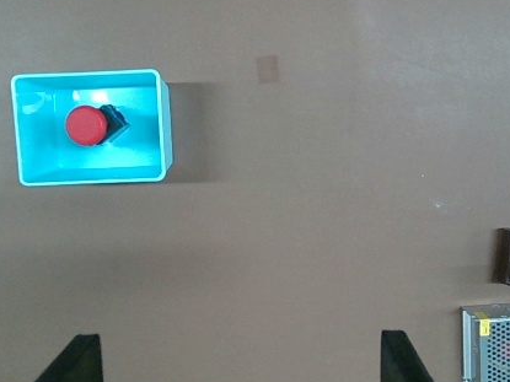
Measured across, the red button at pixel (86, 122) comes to 39 mm.
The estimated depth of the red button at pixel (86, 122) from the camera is 442 mm.
